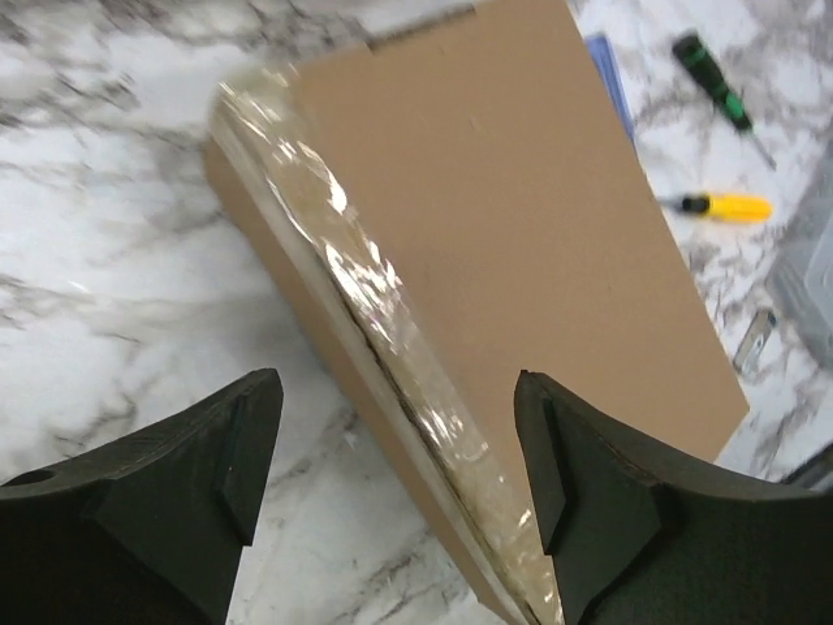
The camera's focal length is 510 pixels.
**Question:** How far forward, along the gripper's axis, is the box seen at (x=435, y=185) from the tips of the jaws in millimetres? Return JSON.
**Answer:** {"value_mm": 94}

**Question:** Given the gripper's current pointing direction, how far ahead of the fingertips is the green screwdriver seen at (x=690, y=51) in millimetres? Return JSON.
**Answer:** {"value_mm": 305}

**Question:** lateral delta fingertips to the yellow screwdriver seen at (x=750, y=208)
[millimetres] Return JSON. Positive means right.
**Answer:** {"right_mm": 262}

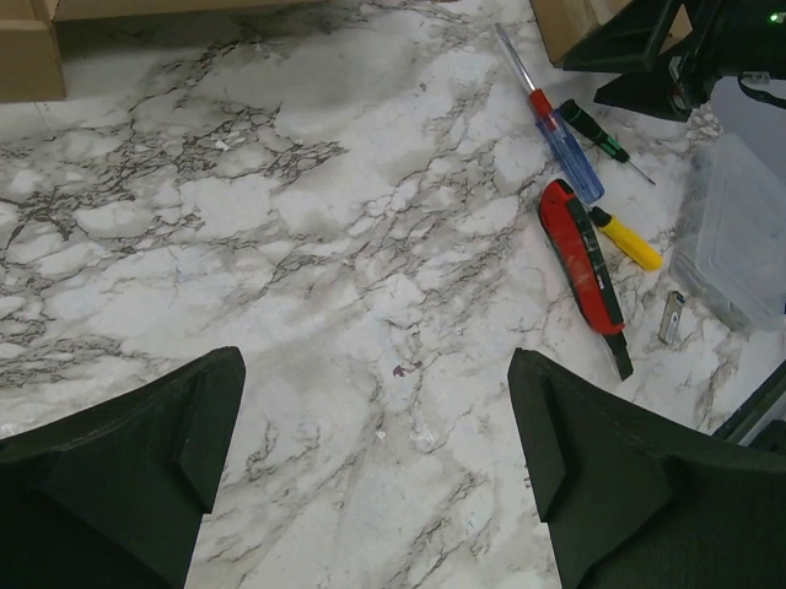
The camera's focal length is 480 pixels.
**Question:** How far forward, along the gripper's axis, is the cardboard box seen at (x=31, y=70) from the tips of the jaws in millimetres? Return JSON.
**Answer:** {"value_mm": 175}

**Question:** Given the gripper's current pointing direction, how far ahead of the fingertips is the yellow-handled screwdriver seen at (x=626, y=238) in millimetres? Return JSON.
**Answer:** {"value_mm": 269}

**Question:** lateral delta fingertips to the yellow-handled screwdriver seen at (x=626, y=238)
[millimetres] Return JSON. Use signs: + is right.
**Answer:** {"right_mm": 234}

